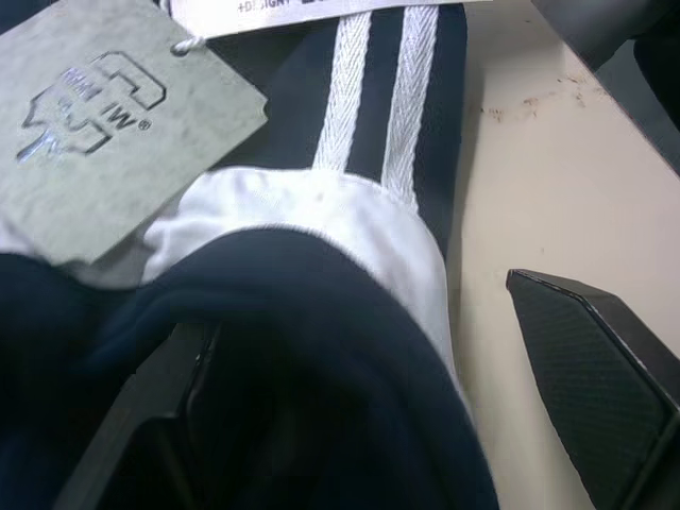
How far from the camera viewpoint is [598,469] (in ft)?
0.221

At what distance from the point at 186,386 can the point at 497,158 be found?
0.129 metres

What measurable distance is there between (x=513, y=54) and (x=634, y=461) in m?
0.147

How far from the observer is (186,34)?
4.96 inches

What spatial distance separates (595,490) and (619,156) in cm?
11.9

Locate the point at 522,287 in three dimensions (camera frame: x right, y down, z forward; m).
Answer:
(0.041, 0.007, 0.094)

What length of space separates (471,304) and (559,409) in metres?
0.053

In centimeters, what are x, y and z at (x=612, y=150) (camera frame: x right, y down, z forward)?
(9.5, -3.7, 14.4)

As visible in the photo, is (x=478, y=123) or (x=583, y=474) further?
(x=478, y=123)

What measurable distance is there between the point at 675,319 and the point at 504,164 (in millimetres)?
70

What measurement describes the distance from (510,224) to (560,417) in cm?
7.6

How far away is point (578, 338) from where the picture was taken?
0.242 ft

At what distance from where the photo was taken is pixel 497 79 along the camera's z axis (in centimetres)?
15.6

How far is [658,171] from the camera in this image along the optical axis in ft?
0.453

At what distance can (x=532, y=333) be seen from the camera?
89mm

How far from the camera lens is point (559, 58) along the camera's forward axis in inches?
6.12

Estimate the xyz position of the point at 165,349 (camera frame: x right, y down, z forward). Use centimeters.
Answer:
(-2.9, 1.5, 6.8)

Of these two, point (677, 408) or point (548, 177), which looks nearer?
point (677, 408)

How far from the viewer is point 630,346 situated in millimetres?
63

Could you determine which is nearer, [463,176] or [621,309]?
[621,309]

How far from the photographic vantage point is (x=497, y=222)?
140 mm
